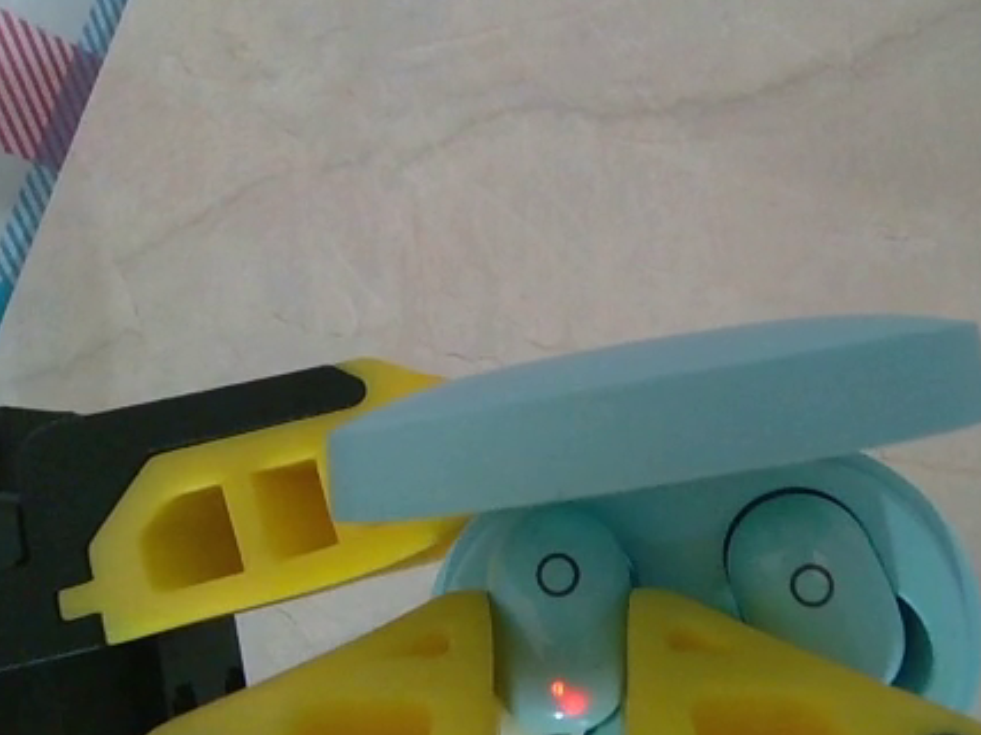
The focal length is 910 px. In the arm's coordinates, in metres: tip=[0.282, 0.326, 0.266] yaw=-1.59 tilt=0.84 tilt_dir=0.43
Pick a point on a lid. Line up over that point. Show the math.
Lid: at (671, 416)
Where the gripper would land: (559, 644)
Gap right in the picture ≈ 0.023 m
Gap up in the picture ≈ 0.017 m
Picture right, in the arm's axes = (cos(yaw), sin(yaw)) = (cos(-1.59), sin(-1.59)) = (-0.019, -1.000)
Picture up, in the arm's axes = (-sin(yaw), cos(yaw)) = (1.000, -0.019)
Move = gap right × picture right + gap up × picture up = 0.023 × (-0.019, -1.000) + 0.017 × (1.000, -0.019) = (0.017, -0.023) m
New position = tip + move = (0.282, 0.326) + (0.017, -0.023) = (0.299, 0.303) m
Distance to move = √(0.017² + (-0.023)²) = 0.029 m
Lined up to begin with (within 0.02 m)? 0.029 ≥ 0.02, so no
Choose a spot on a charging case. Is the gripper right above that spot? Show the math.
Charging case: at (940, 607)
Where the gripper would land: (559, 644)
Gap right in the picture ≈ 0.036 m
Gap up in the picture ≈ 0.003 m
Picture right, in the arm's axes = (cos(yaw), sin(yaw)) = (cos(-1.59), sin(-1.59)) = (-0.019, -1.000)
Picture up, in the arm's axes = (-sin(yaw), cos(yaw)) = (1.000, -0.019)
Move = gap right × picture right + gap up × picture up = 0.036 × (-0.019, -1.000) + 0.003 × (1.000, -0.019) = (0.002, -0.036) m
New position = tip + move = (0.282, 0.326) + (0.002, -0.036) = (0.284, 0.290) m
Distance to move = √(0.002² + (-0.036)²) = 0.036 m
Lined up (within 0.02 m)? 0.036 ≥ 0.02, so no
